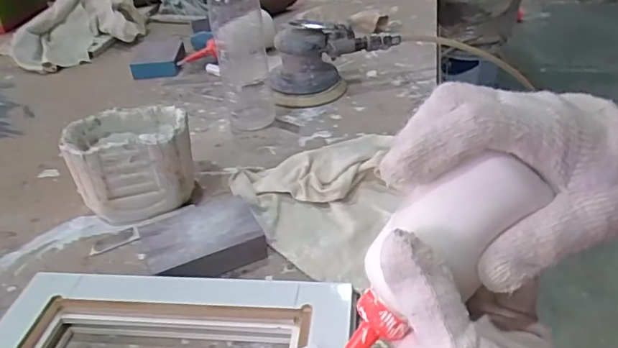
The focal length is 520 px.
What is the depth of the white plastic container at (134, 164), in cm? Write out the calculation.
Edges: (58, 146), (191, 147)
Actual span ≈ 13.4 cm
Span in pixels = √((191 - 58)² + (147 - 146)²) = 133 px
Depth = focal length × actual span / span in pixels = 520 × 13.4 / 133 = 52.4 cm
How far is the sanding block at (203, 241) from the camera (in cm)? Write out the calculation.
Edges: (147, 268), (260, 226)
Actual span ≈ 10.7 cm
Span in pixels = √((260 - 147)² + (268 - 226)²) = 121 px
Depth = focal length × actual span / span in pixels = 520 × 10.7 / 121 = 46.0 cm
